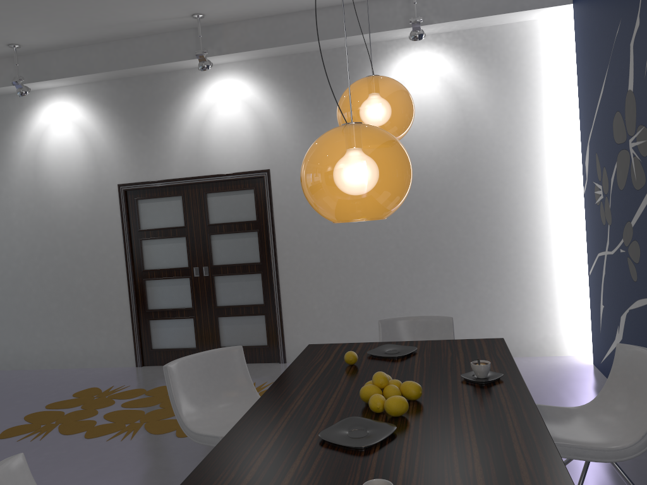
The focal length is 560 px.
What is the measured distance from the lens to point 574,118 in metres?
5.23

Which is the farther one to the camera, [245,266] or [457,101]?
[245,266]

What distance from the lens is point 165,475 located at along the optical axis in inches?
139

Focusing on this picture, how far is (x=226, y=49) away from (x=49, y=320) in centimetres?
371

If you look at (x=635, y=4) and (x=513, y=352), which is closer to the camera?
(x=635, y=4)

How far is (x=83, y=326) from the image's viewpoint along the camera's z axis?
6.42 meters

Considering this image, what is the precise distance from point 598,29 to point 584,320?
263cm

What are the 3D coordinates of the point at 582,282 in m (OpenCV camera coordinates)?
(2.46, 0.38, 5.31)

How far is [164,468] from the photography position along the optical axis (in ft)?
11.9

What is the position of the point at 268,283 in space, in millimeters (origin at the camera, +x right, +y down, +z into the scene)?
(-581, 440, 5960)

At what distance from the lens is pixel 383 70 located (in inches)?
218

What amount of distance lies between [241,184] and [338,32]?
1824 mm

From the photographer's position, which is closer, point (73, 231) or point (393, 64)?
point (393, 64)

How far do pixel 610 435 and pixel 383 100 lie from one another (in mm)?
1795

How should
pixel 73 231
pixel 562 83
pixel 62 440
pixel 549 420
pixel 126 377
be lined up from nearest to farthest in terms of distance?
pixel 549 420
pixel 62 440
pixel 562 83
pixel 126 377
pixel 73 231

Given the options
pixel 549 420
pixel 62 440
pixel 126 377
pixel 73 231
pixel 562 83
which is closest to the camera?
pixel 549 420

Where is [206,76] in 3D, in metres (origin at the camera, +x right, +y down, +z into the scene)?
(-1.24, -1.76, 5.92)

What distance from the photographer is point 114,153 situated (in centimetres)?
619

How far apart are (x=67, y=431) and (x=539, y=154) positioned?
4.78 metres

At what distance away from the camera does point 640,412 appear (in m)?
2.50

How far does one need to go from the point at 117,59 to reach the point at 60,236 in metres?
2.11

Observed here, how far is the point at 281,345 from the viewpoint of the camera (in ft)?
19.5

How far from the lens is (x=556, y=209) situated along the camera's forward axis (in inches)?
209
